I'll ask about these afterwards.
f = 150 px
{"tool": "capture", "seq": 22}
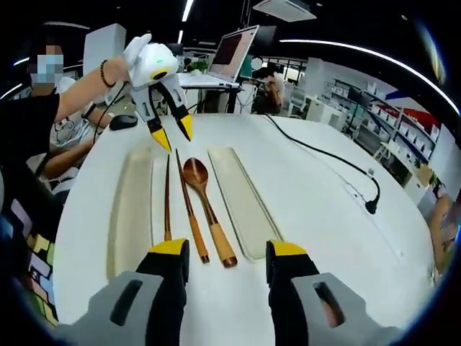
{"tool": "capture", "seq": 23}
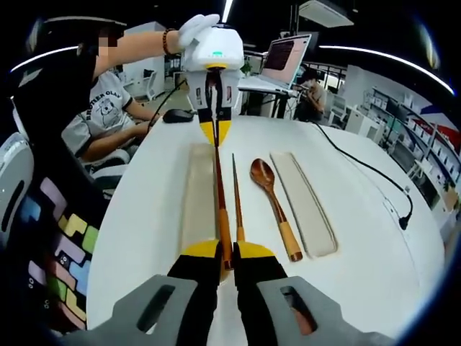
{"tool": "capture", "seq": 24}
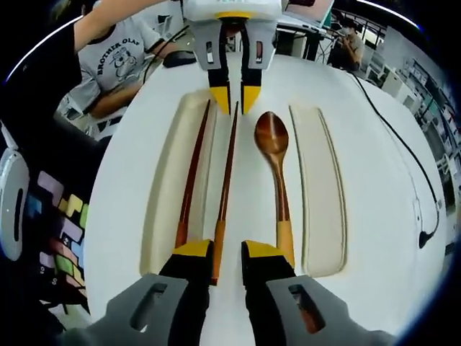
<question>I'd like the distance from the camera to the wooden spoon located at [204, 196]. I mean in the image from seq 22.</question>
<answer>That's 20.8 centimetres.</answer>
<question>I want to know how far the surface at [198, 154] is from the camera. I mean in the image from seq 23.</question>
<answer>Maybe 29.3 centimetres.</answer>
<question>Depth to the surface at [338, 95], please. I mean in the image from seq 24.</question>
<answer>The surface at [338, 95] sits about 23.1 centimetres away.</answer>
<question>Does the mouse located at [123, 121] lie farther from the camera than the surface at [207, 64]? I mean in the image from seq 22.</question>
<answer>No.</answer>
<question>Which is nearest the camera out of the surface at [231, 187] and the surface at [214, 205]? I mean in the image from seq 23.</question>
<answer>The surface at [214, 205].</answer>
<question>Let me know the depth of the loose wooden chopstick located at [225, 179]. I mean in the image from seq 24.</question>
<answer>About 15.6 centimetres from the camera.</answer>
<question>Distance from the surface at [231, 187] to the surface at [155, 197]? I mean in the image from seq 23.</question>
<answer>Looks like 11.7 centimetres.</answer>
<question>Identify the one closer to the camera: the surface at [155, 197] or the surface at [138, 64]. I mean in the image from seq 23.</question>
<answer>The closer one is the surface at [155, 197].</answer>
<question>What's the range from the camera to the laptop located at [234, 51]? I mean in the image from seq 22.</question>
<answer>Somewhere near 43.5 centimetres.</answer>
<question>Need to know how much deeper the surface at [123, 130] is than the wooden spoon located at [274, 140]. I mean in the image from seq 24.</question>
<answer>Just about 4.1 centimetres.</answer>
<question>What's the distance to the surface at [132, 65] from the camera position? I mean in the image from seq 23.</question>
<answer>Around 244.8 centimetres.</answer>
